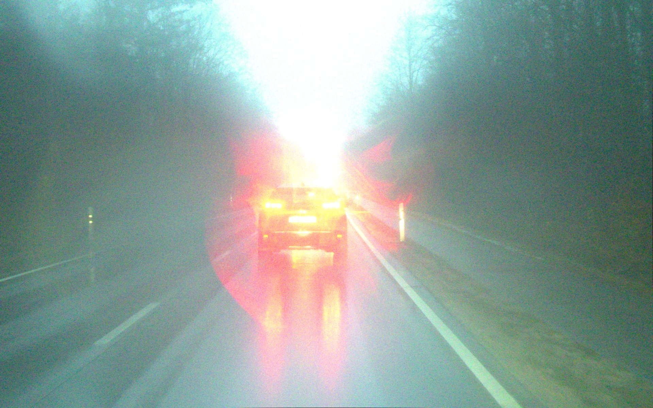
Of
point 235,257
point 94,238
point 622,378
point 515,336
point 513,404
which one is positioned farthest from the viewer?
point 94,238

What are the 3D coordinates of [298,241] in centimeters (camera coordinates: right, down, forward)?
(-48, 78, 2169)

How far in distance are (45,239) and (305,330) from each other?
23435mm

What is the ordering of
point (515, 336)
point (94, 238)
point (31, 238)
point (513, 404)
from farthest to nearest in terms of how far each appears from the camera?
point (31, 238)
point (94, 238)
point (515, 336)
point (513, 404)

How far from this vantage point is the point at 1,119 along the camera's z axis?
139ft

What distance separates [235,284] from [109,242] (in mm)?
11450

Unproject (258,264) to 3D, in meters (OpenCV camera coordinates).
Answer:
(-1.21, 1.19, 21.56)

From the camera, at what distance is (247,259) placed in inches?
847

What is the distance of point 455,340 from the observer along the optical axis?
11.5m

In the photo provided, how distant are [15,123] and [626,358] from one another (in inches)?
1379

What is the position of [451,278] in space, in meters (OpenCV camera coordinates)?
(2.20, 1.34, 20.14)

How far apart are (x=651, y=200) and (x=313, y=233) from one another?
15.1m

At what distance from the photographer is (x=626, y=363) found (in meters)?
10.5

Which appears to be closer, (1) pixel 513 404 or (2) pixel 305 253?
(1) pixel 513 404

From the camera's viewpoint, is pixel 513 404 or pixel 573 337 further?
pixel 573 337

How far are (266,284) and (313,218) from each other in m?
1.49

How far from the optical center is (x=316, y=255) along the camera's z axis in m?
21.8

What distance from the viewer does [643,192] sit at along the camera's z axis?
33.4 metres

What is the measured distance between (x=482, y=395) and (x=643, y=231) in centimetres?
2509

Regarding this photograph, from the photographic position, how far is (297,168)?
21.6 meters

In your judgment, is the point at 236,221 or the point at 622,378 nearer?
the point at 622,378

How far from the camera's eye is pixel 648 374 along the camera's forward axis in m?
9.85

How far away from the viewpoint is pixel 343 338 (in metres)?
21.5
